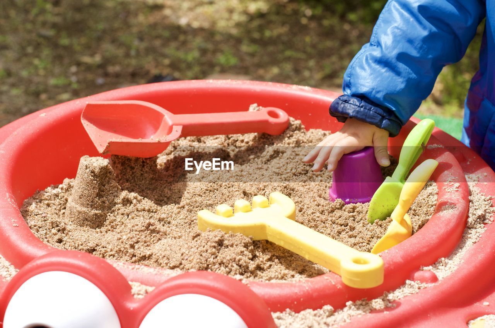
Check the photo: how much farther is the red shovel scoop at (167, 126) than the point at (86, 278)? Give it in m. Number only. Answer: 0.285
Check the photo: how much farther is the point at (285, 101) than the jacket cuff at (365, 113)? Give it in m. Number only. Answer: 0.158
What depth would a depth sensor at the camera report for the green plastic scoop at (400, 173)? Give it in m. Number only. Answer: 0.895
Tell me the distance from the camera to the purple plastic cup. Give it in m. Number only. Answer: 0.945
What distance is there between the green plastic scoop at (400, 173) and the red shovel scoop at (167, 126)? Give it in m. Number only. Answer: 0.287
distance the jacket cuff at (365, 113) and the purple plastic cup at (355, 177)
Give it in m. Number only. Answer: 0.073
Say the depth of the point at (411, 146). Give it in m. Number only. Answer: 0.883
